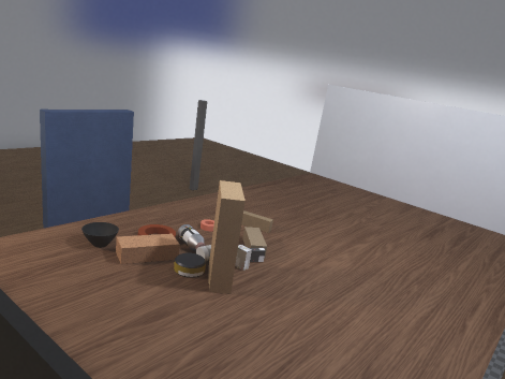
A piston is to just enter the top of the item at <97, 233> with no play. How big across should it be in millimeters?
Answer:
Around 96mm.
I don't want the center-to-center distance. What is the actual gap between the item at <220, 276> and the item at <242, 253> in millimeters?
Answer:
Around 21mm.
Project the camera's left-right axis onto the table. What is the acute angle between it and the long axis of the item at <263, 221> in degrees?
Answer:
Around 25°.
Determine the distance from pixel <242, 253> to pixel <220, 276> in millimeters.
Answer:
Around 156mm.
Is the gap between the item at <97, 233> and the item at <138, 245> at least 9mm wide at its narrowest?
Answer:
Yep.
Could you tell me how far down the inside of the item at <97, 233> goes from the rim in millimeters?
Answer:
Around 48mm.
